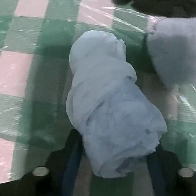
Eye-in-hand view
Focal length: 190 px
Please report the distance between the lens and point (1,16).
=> The depth at point (1,16) is 14.9 cm.
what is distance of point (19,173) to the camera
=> The camera is separated from point (19,173) by 12.7 cm.
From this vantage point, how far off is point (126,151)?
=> Point (126,151) appears at a camera distance of 9.3 cm.
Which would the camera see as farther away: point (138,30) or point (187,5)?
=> Checking point (138,30) against point (187,5), the farther from the camera turns out to be point (138,30).
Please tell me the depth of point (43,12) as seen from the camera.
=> Point (43,12) has a depth from the camera of 15.2 cm.
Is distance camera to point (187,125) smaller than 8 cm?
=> nope
